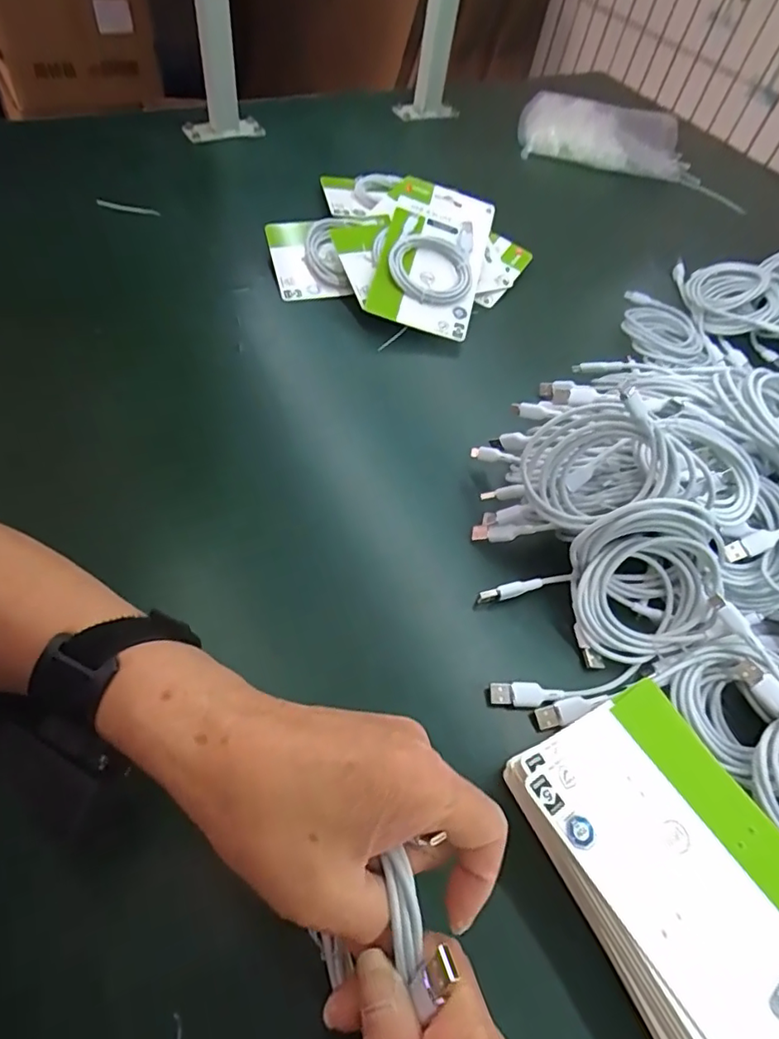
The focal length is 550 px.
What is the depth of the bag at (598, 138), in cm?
75.4
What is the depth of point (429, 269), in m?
0.536
